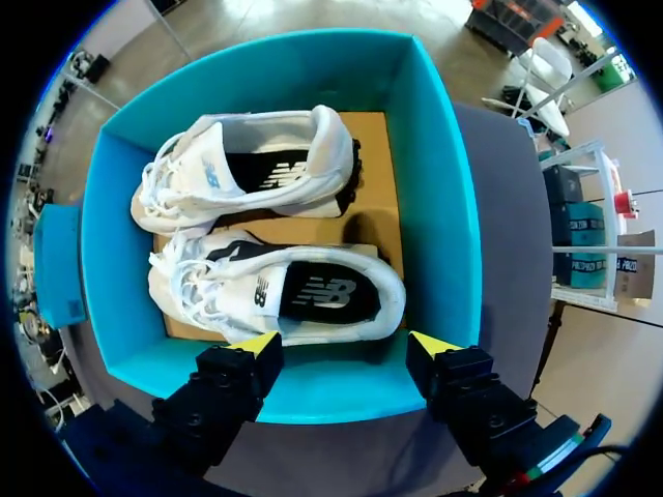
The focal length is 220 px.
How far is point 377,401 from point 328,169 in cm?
16.7

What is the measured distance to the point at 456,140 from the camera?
0.114m

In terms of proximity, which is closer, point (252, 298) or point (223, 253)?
point (252, 298)

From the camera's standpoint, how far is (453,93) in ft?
3.469

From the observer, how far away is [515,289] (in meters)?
0.266

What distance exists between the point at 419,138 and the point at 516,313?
31.0 cm

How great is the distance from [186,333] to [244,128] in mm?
280

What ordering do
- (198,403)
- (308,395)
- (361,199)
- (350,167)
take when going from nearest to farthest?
(198,403), (308,395), (350,167), (361,199)

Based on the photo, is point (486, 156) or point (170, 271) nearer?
point (170, 271)

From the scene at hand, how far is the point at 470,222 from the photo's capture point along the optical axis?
11.6cm

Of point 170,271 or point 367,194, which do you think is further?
point 367,194

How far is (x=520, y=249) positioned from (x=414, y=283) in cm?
21.3

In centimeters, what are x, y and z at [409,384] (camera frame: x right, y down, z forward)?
(4.8, 9.8, 13.8)

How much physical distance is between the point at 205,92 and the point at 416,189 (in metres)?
0.243

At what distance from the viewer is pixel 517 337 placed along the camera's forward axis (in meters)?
0.269

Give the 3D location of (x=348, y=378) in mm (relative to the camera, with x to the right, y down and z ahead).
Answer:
(2, 102, 160)

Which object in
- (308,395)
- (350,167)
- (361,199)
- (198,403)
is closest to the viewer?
(198,403)

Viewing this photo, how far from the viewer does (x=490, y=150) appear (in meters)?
0.261

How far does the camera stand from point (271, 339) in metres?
0.098

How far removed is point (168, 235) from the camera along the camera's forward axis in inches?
8.16

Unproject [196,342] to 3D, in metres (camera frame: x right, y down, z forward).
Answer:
(-0.206, 0.121, 0.232)

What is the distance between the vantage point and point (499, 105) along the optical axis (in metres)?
1.024

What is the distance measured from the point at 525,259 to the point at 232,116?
16.72 inches
